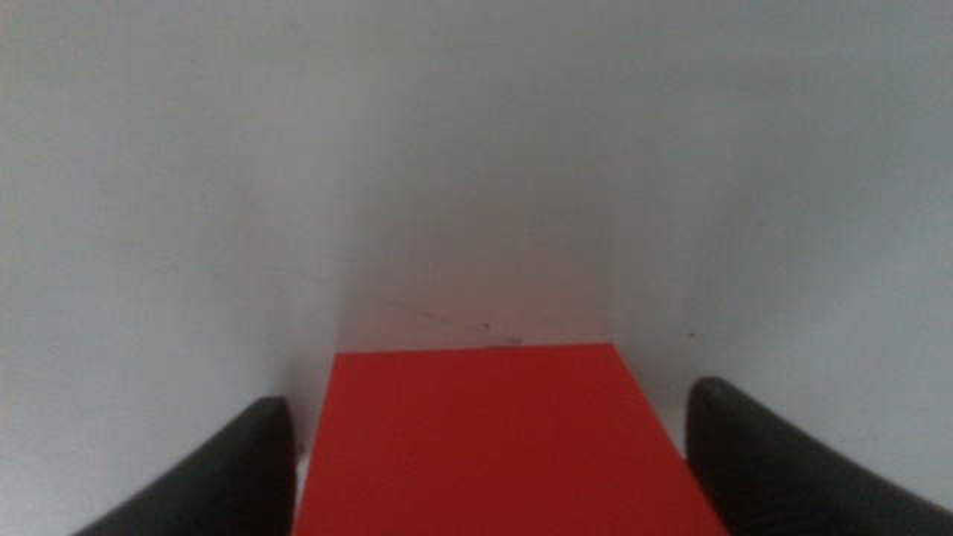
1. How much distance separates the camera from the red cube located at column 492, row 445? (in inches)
3.6
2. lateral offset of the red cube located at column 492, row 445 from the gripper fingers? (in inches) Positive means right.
-0.1
